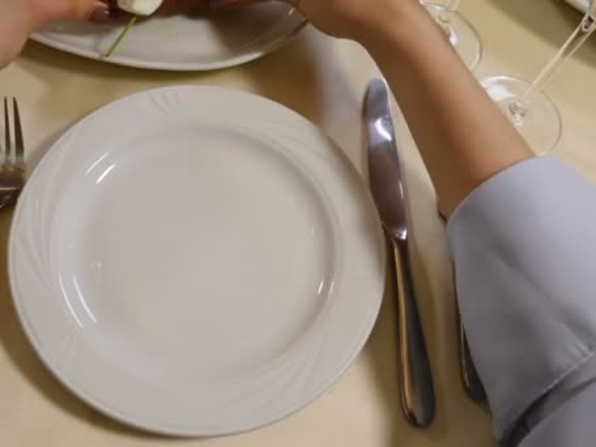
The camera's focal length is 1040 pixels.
From where this photo was taken, how far away is the knife handle at (x=412, y=347)?
About 61.9 centimeters
How far into the scene is the small white plate at (x=195, y=262), counting from the camera?
About 63.2 centimeters
which of point (x=490, y=263) and point (x=63, y=66) does the camera see from farther away
Point (x=63, y=66)
What's the distance to the silverware at (x=399, y=245) from the camera position?
About 65.2 centimeters
distance from camera to point (x=52, y=62)?
About 73.5 centimeters
Give the depth of point (x=243, y=245) relative to the camera.
About 64.2 centimeters
